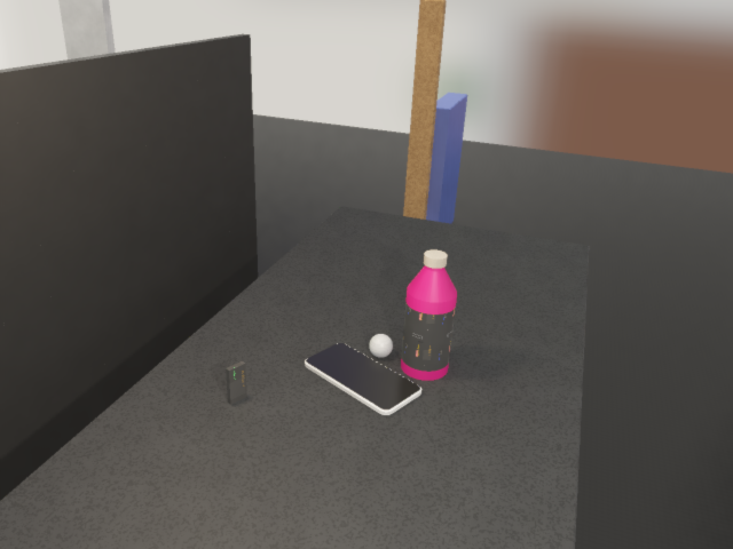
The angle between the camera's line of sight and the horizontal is 26°.
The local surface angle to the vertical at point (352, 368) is 90°.
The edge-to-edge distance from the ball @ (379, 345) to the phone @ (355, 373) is 8 mm.
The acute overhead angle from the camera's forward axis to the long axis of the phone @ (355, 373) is 48°.
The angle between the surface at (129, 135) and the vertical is 0°.
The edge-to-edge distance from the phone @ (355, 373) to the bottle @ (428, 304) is 15 mm.
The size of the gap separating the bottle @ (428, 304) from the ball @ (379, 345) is 16 mm.
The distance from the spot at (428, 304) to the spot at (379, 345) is 117 mm.
